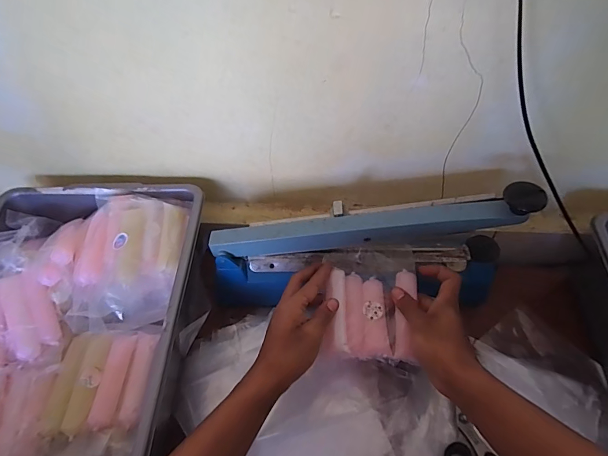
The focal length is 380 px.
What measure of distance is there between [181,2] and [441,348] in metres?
0.453

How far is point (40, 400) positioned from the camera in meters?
0.454

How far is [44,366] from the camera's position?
46.5 centimetres

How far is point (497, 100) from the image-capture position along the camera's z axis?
1.510ft

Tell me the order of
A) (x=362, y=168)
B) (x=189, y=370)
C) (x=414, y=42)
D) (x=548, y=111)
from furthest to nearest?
(x=362, y=168), (x=189, y=370), (x=548, y=111), (x=414, y=42)

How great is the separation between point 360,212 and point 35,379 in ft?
1.486

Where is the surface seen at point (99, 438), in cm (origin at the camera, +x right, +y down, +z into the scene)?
(-23.0, 23.8, 42.6)

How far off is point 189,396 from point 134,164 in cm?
34.7

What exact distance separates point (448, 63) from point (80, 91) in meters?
0.465

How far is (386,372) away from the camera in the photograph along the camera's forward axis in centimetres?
52.0

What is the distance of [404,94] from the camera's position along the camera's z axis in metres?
0.462

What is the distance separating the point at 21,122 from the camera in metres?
0.537

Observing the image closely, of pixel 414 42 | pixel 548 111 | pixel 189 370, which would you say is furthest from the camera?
pixel 189 370

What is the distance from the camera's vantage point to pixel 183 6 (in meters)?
0.396

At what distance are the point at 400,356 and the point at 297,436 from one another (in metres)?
0.166

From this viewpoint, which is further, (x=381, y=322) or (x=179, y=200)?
(x=179, y=200)

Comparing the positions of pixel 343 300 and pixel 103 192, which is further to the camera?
pixel 103 192

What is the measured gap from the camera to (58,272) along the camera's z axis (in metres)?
0.492

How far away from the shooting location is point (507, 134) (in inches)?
19.55

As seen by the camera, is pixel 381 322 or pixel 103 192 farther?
pixel 103 192

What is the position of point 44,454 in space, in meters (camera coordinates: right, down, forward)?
(-0.289, 0.253, 0.421)

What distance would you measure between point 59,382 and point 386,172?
515mm

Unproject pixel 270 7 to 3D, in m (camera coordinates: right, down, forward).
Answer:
(-0.035, -0.230, 0.394)
